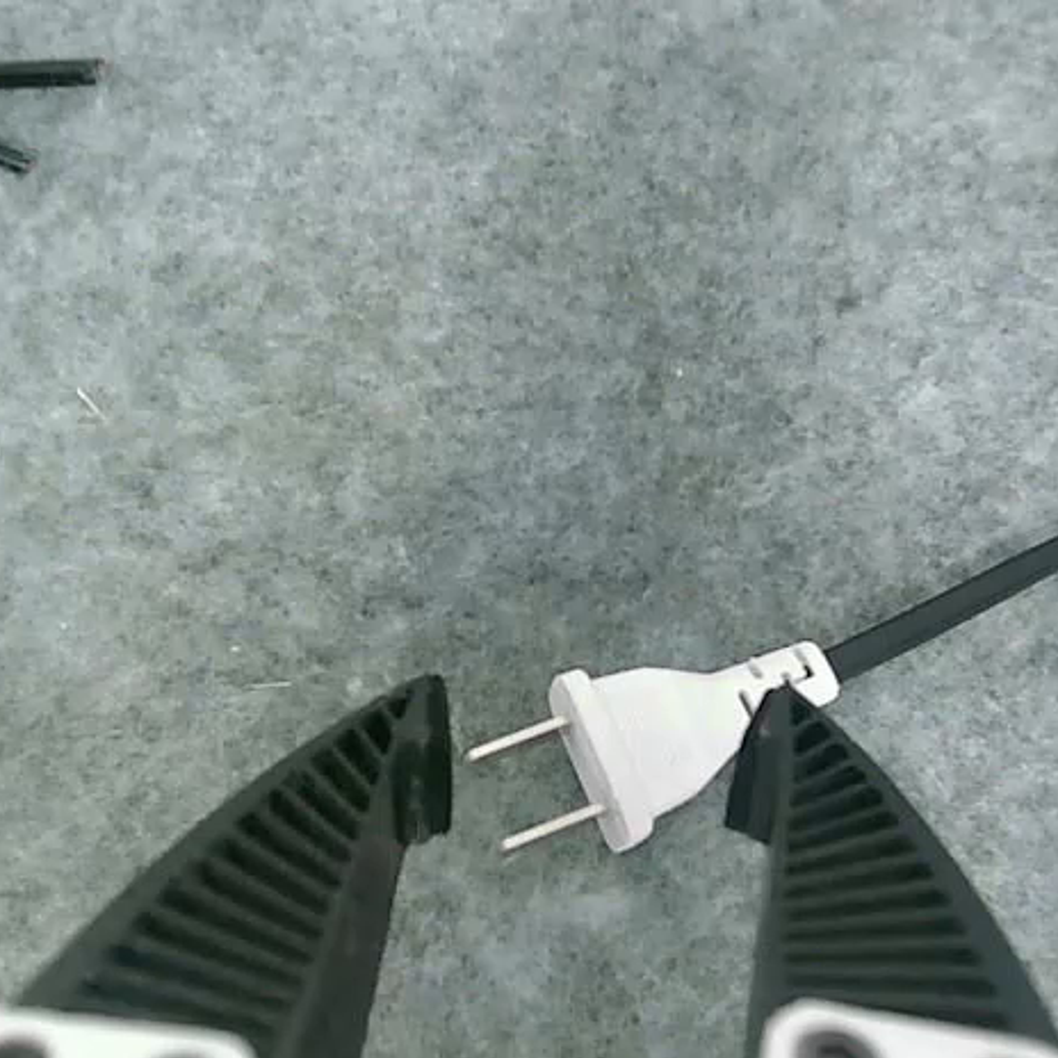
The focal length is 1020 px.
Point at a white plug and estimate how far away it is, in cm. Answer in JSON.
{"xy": [648, 735], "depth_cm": 14.3}
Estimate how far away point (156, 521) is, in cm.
15.9
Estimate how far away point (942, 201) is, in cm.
17.2
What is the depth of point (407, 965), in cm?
14.9
